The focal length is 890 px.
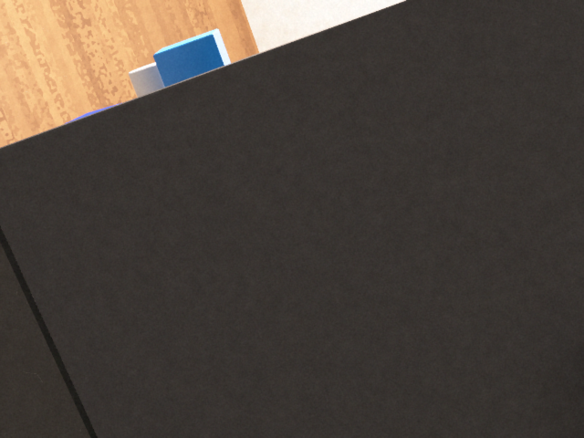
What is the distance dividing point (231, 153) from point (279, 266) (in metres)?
0.07

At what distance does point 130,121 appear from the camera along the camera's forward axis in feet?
1.46

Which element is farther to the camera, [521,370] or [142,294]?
[521,370]

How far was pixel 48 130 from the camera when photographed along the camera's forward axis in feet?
1.45

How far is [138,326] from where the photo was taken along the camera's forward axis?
472 millimetres

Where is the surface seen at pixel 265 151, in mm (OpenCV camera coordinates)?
(-13, -35, 458)

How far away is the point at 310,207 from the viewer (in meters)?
0.47

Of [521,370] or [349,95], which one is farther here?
[521,370]

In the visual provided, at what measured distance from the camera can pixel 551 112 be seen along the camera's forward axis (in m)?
0.47

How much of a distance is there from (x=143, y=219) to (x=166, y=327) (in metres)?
0.06

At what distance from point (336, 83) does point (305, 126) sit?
0.088 ft

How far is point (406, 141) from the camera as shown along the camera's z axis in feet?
1.53

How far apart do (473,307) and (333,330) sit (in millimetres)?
79

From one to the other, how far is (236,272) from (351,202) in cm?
7.1

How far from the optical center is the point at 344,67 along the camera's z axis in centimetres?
45.3

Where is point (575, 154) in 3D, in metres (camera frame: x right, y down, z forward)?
(0.153, -0.035, 0.480)

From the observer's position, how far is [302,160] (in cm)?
46.2

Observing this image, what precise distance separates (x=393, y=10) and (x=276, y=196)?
0.11 metres

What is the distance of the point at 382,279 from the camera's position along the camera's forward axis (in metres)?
0.48

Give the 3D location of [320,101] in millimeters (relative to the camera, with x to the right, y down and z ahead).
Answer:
(15, -60, 456)
